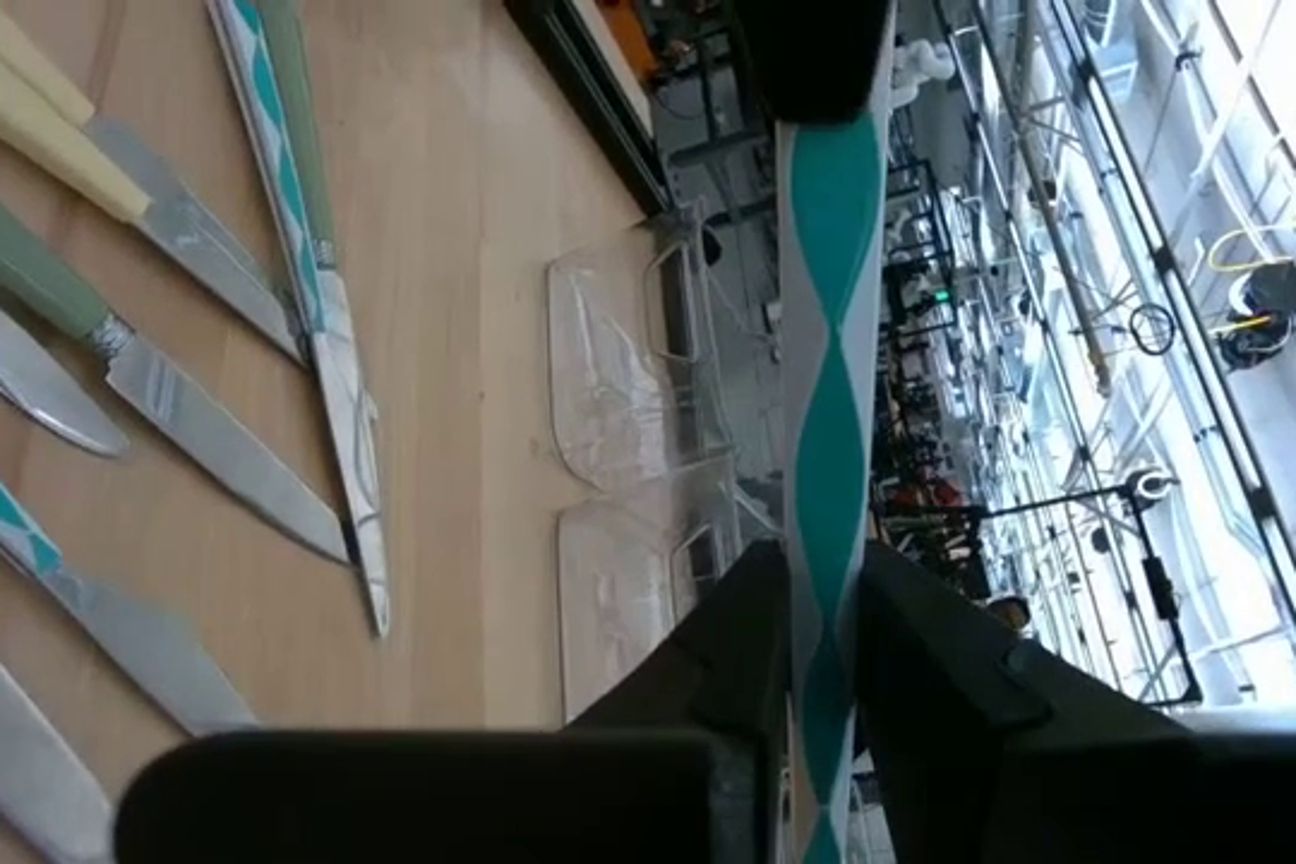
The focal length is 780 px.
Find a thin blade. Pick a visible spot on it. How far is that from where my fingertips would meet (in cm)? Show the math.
Where the fingertips would meet: pixel (820, 566), depth ≈ 10.9 cm
Thin blade: pixel (150, 382), depth ≈ 20.7 cm
Forward = object depth − fingertip depth = 20.7 − 10.9 = 9.8 cm
Right of the fingertips ≈ -17.0 cm
Down from the fingertips ≈ -3.2 cm
Straight-line distance = √(forward² + right² + down²) = √(9.8² + (-17.0)² + (-3.2)²) = 19.9 cm
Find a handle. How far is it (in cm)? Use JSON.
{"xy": [18, 116], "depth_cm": 18.4}
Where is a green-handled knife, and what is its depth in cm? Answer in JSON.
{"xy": [10, 255], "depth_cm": 17.4}
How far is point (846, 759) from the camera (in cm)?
9.6
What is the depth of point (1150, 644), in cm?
410.0
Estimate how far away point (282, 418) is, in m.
0.253
